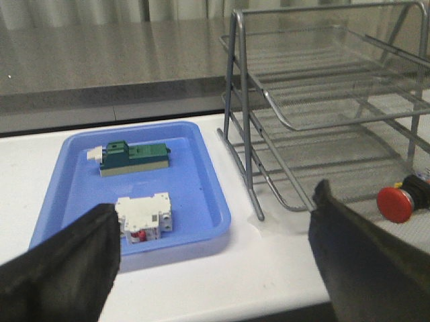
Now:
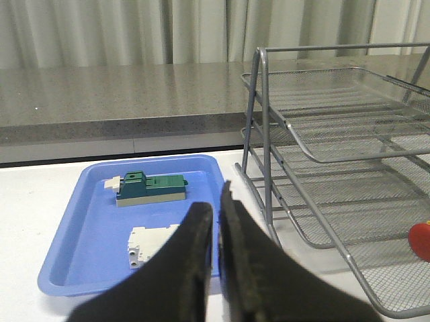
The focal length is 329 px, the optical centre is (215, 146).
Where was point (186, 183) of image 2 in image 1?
[169, 151]
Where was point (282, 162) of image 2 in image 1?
[260, 129]
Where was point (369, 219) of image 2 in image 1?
[343, 180]
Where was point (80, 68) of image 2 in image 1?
[53, 29]
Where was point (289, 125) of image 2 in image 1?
[266, 93]
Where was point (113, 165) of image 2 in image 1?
[95, 134]
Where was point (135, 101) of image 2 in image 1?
[112, 66]
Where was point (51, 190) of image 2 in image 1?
[33, 162]
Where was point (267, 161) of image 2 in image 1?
[246, 128]
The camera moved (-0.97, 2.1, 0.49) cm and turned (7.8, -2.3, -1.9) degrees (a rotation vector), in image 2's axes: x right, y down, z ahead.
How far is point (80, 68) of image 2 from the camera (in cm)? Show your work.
In image 1: (53, 29)
Lens distortion: small
With the camera's turn undone = (53, 29) rotated by (-7.8, 2.3, 1.9) degrees = (78, 74)
Disparity in y = 74 - 68 = 6 px, too small to triangulate
Estimated depth: about 118.9 cm
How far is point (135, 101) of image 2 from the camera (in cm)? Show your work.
In image 1: (112, 66)
Lens distortion: small
With the camera's turn undone = (112, 66) rotated by (-7.8, 2.3, 1.9) degrees = (130, 110)
Disparity in y = 110 - 101 = 9 px, too small to triangulate
Estimated depth: about 82.6 cm
